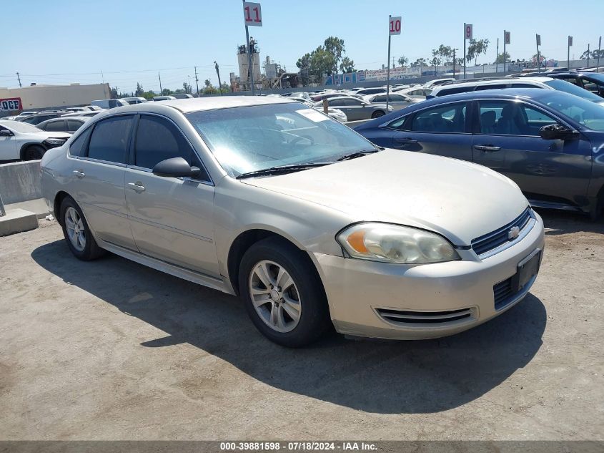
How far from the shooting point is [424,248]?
3074mm

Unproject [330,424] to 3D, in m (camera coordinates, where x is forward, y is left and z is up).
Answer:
(2.83, -0.15, -1.03)

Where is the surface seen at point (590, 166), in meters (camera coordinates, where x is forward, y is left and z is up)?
(5.58, -2.96, 0.62)

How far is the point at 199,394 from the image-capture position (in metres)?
3.21

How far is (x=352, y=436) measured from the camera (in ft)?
8.89

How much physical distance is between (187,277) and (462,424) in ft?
7.95

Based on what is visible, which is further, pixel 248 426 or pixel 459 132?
pixel 459 132

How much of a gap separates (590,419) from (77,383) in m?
2.96

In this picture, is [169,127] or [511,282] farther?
[169,127]

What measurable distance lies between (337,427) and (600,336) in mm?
1895

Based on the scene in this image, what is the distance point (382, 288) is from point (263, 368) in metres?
0.97

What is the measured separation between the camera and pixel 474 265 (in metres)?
3.08

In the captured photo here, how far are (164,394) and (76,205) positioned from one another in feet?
10.0

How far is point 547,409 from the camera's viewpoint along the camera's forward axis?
2.79 m

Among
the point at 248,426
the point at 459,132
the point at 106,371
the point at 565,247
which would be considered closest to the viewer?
the point at 248,426

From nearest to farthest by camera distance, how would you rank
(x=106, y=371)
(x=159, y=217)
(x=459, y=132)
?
(x=106, y=371), (x=159, y=217), (x=459, y=132)

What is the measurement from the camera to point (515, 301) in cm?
337

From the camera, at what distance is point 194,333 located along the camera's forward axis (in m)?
4.04

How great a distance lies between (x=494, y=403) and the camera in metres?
2.89

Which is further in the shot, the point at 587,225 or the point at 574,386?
the point at 587,225

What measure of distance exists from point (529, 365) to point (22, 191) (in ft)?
25.2

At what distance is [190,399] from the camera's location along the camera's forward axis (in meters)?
3.17

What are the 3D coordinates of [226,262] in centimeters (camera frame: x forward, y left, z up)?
(389, 54, -26)
